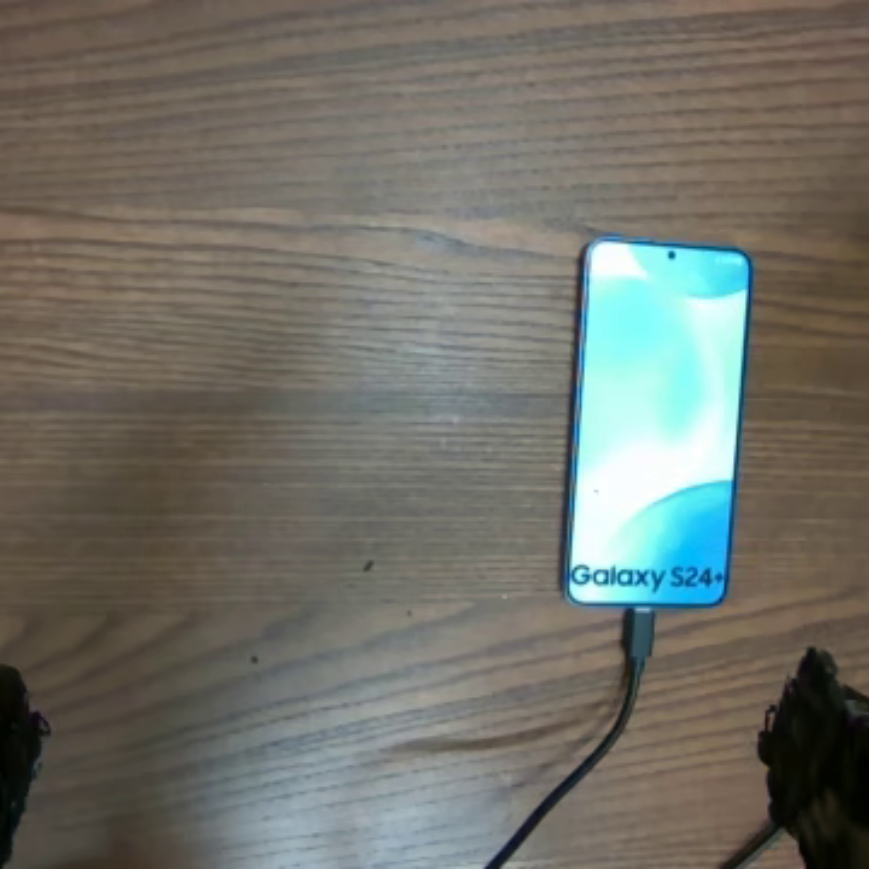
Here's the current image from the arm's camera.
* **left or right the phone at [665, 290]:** right
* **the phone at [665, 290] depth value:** 33.4 centimetres
